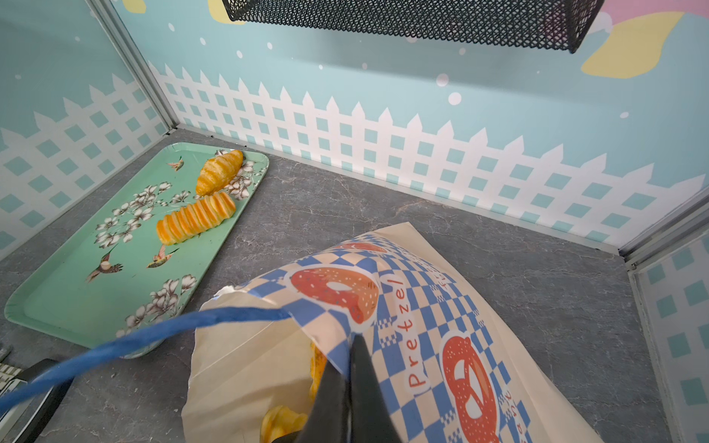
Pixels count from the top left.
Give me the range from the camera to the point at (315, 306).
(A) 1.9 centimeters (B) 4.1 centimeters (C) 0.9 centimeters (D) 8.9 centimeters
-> D
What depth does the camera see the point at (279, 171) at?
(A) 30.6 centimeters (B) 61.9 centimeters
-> B
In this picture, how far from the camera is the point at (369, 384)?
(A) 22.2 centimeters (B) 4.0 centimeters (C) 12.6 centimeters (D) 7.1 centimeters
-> D
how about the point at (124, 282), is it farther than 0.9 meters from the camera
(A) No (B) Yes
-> A
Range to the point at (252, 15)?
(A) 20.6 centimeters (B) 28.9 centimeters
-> B
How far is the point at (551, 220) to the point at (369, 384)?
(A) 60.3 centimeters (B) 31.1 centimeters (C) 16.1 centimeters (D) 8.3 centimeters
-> A
